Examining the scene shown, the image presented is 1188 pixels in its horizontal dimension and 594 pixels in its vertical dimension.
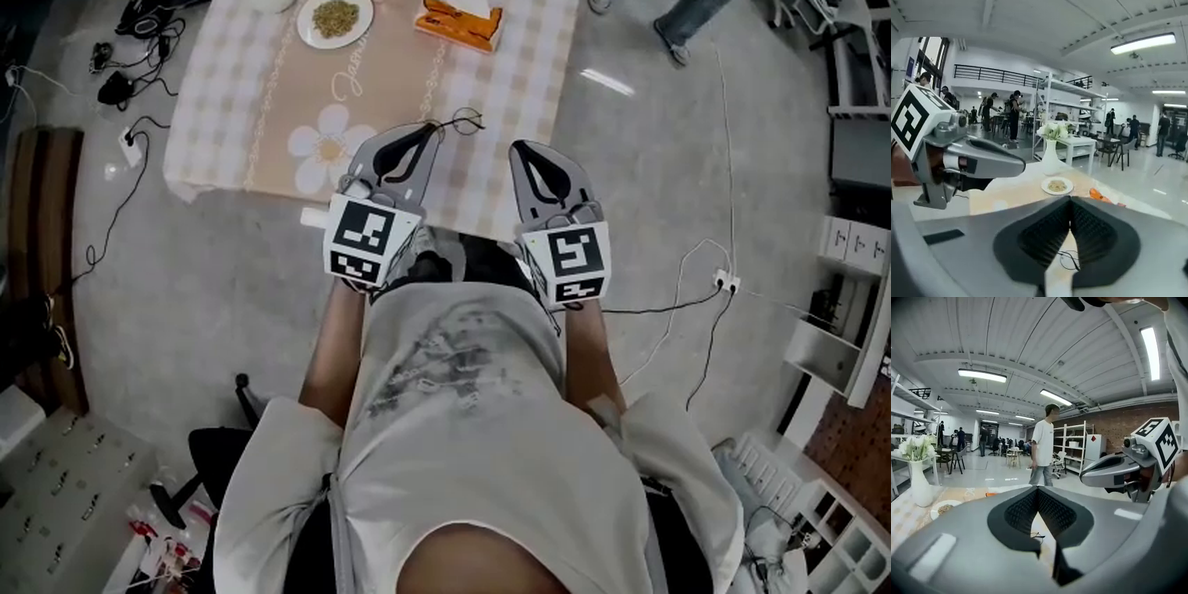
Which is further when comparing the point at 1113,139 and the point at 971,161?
the point at 1113,139

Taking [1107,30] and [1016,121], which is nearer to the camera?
[1107,30]

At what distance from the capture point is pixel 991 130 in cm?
430.6

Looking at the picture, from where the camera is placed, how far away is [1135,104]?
13.007ft

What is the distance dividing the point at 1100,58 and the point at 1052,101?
6.514ft

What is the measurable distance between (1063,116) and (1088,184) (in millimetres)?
2536

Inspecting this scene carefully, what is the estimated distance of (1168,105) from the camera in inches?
130.85

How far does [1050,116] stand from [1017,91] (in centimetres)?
130.7

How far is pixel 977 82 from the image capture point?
5078 mm

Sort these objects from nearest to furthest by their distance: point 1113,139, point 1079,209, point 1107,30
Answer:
point 1079,209
point 1107,30
point 1113,139

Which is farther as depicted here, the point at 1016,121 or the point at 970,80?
the point at 970,80

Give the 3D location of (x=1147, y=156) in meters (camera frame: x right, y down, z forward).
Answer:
(3.837, 0.376, 3.232)

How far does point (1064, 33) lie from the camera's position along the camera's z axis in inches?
72.40

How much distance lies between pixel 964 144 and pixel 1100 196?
408mm

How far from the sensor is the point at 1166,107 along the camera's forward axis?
11.196 feet

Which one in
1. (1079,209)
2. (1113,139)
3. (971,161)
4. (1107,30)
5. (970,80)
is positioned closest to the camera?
(1079,209)

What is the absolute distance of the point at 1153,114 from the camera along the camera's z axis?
11.701ft

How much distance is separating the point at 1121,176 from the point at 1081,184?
7.439 ft

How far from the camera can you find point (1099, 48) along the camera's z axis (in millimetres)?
2049

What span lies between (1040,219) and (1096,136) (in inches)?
128.51

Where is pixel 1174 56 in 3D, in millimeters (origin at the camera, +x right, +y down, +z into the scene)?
(2961, -2143, 1141)

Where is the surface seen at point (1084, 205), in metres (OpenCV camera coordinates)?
(0.034, 0.048, 0.090)

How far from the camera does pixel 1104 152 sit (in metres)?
2.858
